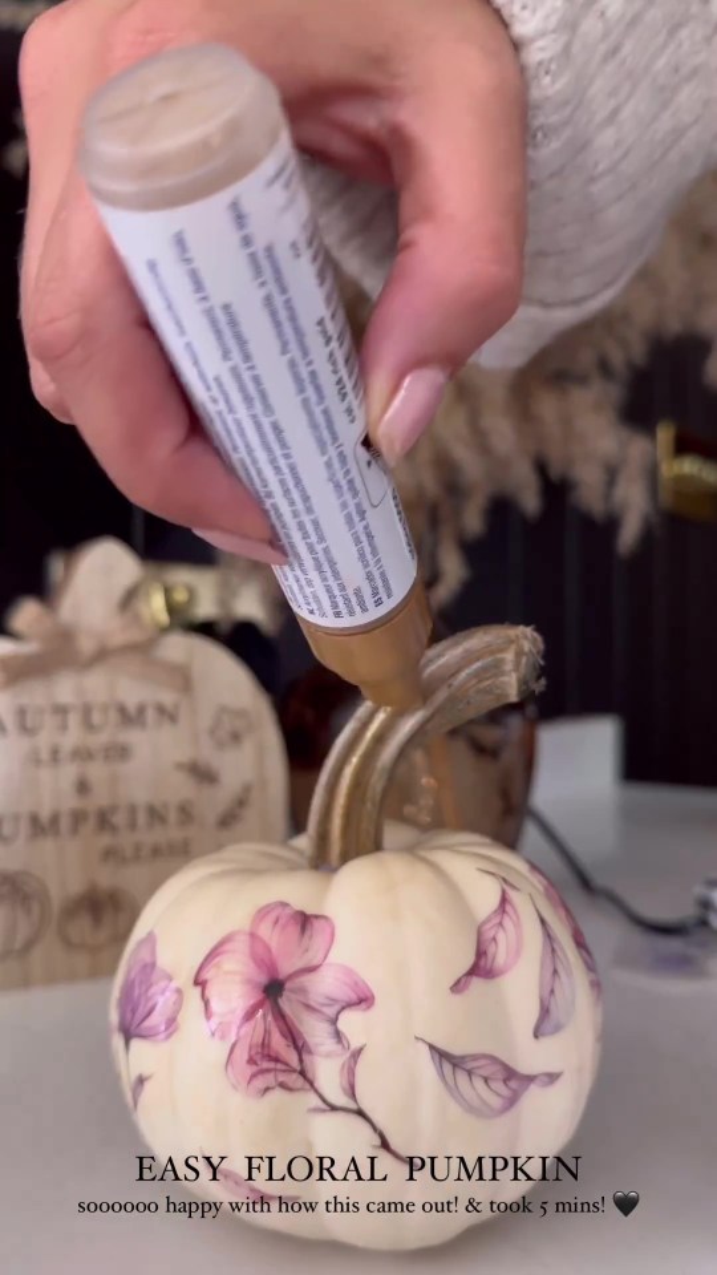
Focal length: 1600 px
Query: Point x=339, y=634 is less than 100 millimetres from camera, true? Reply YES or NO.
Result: NO
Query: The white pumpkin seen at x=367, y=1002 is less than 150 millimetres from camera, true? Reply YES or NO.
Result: NO
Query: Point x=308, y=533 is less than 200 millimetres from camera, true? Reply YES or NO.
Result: NO
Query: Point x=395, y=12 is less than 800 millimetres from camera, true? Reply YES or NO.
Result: YES
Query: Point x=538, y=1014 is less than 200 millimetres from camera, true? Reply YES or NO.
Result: NO
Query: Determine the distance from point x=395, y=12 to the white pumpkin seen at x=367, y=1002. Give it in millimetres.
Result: It's about 193 millimetres.
